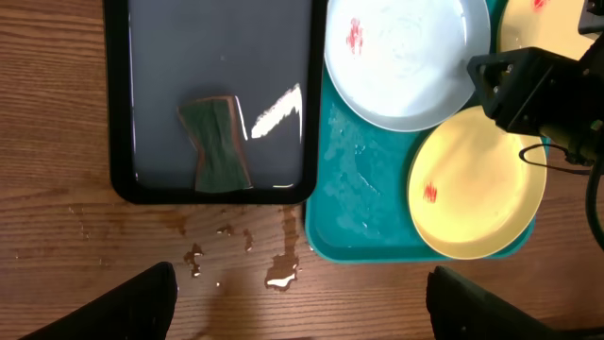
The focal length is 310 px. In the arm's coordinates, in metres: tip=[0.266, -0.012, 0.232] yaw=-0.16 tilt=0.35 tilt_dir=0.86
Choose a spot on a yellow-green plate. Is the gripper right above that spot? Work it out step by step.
Yellow-green plate: at (475, 190)
Going straight down, the gripper lands at: (260, 168)
Offset right in the picture: about 0.260 m
Offset up in the picture: about -0.031 m
Picture right, in the arm's axes = (cos(yaw), sin(yaw)) = (cos(-0.16), sin(-0.16)) = (0.987, -0.159)
Picture up, in the arm's axes = (-sin(yaw), cos(yaw)) = (0.159, 0.987)
Move = offset right * picture right + offset up * picture up = 0.260 * (0.987, -0.159) + (-0.031) * (0.159, 0.987) = (0.252, -0.072) m
Target = tip + move = (0.266, -0.012) + (0.252, -0.072) = (0.518, -0.084) m
Length of the move = sqrt(0.252^2 + (-0.072)^2) = 0.262 m
Lined up (within 0.02 m)? 0.262 >= 0.02, so no
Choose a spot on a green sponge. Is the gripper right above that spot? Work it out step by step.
Green sponge: at (209, 116)
Going straight down, the gripper lands at: (260, 168)
Offset right in the picture: about -0.048 m
Offset up in the picture: about 0.052 m
Picture right, in the arm's axes = (cos(yaw), sin(yaw)) = (cos(-0.16), sin(-0.16)) = (0.987, -0.159)
Picture up, in the arm's axes = (-sin(yaw), cos(yaw)) = (0.159, 0.987)
Move = offset right * picture right + offset up * picture up = -0.048 * (0.987, -0.159) + 0.052 * (0.159, 0.987) = (-0.039, 0.059) m
Target = tip + move = (0.266, -0.012) + (-0.039, 0.059) = (0.227, 0.047) m
Length of the move = sqrt((-0.039)^2 + 0.059^2) = 0.071 m
Lined up (within 0.02 m)? 0.071 >= 0.02, so no
